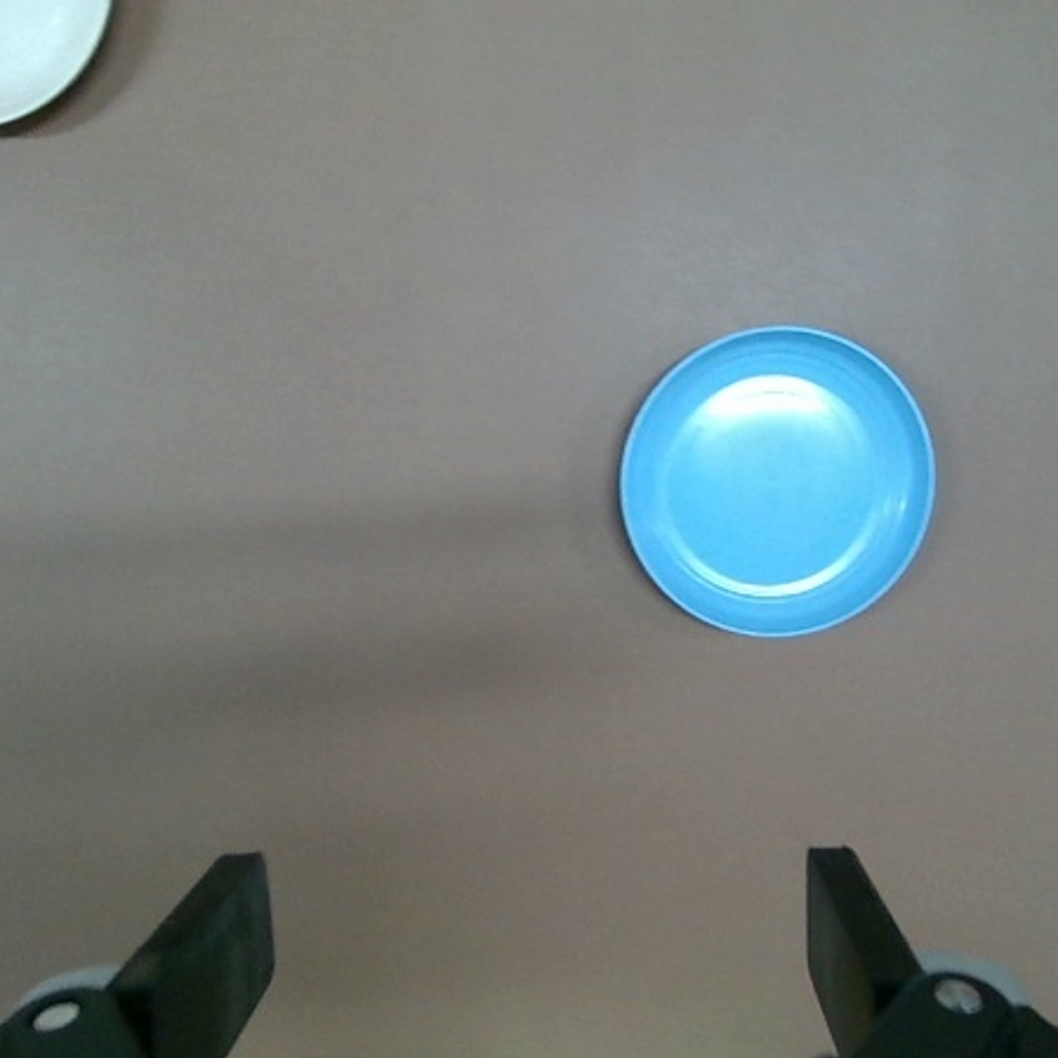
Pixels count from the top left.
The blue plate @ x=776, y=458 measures 0.20 meters across.
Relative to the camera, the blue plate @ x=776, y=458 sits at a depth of 0.58 meters.
